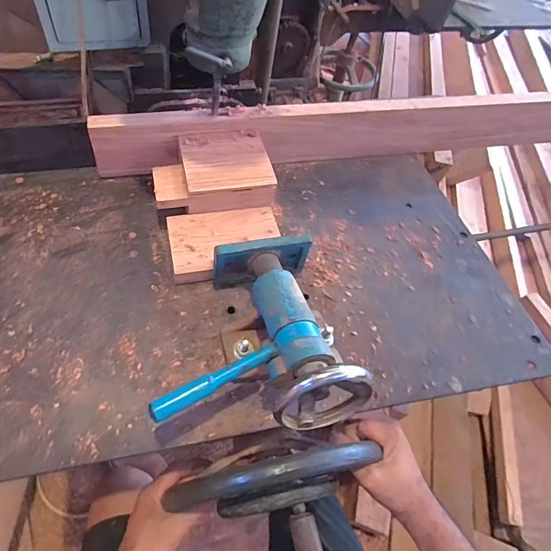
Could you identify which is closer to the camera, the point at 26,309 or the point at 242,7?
the point at 242,7

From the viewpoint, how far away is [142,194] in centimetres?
58.4

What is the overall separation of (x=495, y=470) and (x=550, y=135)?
1.32m

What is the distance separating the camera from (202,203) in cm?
53.3

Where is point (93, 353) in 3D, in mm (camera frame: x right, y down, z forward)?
(-224, 94, 451)

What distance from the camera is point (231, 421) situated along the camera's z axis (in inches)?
17.52

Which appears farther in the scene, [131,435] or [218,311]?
[218,311]

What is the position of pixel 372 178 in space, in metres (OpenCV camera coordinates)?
(0.158, -0.170, 0.675)

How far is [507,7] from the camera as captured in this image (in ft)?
3.48

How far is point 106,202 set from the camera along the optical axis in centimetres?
56.4

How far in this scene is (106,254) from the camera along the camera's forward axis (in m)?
0.52

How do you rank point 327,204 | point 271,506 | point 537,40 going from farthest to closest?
1. point 537,40
2. point 327,204
3. point 271,506

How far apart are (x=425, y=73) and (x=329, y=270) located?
1.56 metres

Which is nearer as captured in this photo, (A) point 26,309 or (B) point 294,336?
(B) point 294,336

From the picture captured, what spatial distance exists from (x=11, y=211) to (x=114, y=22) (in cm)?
39.3

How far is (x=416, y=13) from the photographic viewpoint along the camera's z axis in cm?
100.1

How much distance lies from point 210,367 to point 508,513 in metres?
0.91

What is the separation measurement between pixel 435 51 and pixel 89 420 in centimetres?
200.9

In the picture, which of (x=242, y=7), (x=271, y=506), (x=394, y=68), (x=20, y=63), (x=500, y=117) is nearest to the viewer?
(x=242, y=7)

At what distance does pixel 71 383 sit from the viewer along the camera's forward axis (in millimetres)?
431

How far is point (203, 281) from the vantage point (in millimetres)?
523

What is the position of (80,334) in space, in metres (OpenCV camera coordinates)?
(-0.247, 0.073, 0.459)

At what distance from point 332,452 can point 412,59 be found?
72.00 inches
